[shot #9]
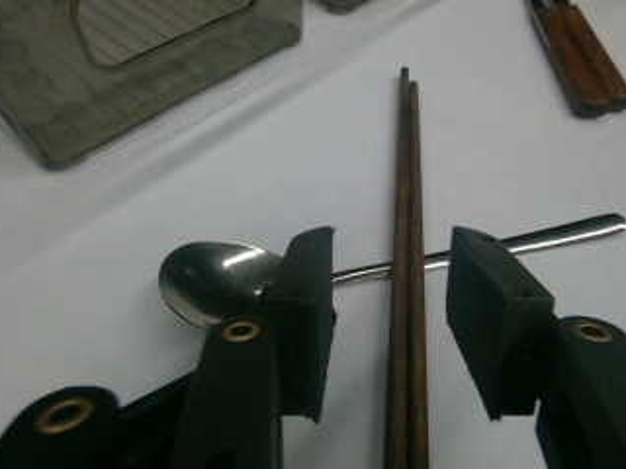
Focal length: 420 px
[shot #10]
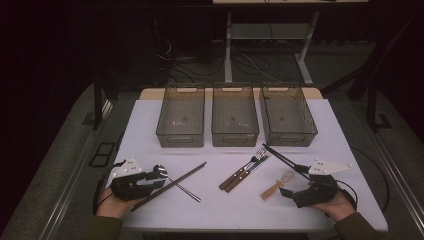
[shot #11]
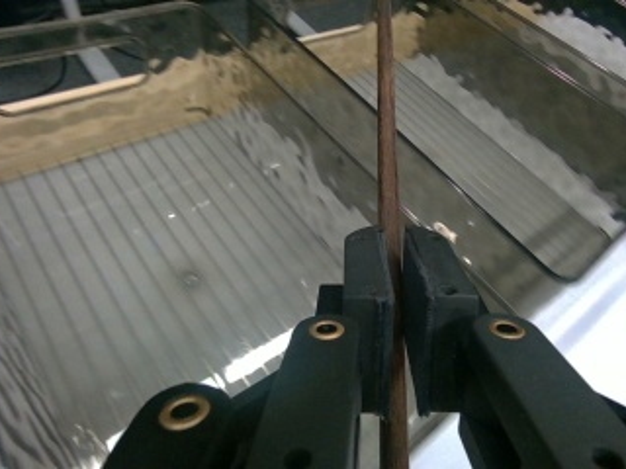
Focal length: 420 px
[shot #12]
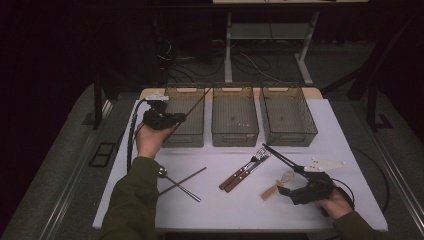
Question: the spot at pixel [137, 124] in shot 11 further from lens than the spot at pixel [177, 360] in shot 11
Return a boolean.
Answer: true

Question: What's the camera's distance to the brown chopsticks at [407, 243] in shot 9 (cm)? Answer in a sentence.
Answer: Measured from the camera, the brown chopsticks at [407, 243] in shot 9 is 16.1 centimetres away.

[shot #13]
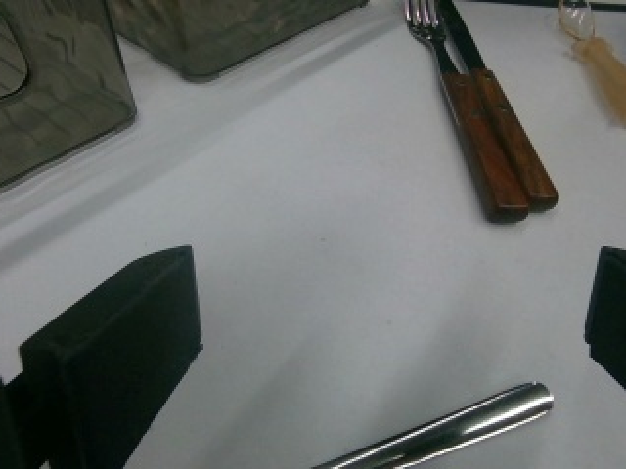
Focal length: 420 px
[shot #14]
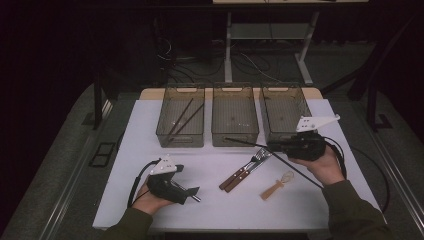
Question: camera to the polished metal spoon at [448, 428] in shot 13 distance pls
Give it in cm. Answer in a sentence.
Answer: From the lens, the polished metal spoon at [448, 428] in shot 13 is about 11.7 centimetres away.

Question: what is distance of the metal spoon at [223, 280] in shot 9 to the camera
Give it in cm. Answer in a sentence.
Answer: Measured from the camera, the metal spoon at [223, 280] in shot 9 is 11.8 centimetres away.

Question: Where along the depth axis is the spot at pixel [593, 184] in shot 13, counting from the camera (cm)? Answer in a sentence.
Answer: The spot at pixel [593, 184] in shot 13 lies at roughly 18.8 centimetres from the camera.

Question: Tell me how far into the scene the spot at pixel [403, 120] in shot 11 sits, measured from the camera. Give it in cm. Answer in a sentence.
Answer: Measured from the camera, the spot at pixel [403, 120] in shot 11 is 33.9 centimetres away.

